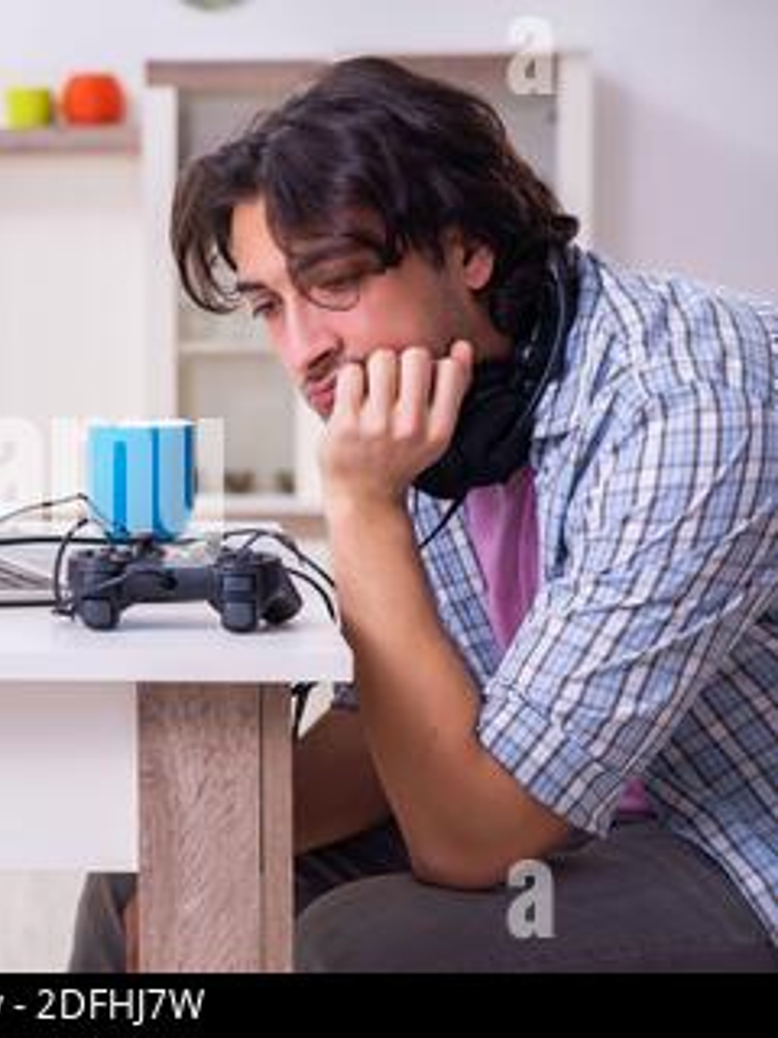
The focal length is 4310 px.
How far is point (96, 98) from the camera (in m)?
8.093
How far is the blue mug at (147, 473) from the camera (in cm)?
394.9
